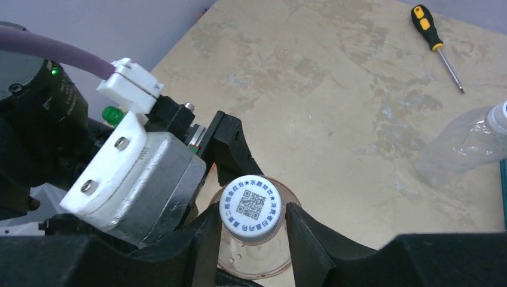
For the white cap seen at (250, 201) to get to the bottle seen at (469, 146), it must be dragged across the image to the right.
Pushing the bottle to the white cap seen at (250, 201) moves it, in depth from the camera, closer
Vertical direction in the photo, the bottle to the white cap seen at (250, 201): down.
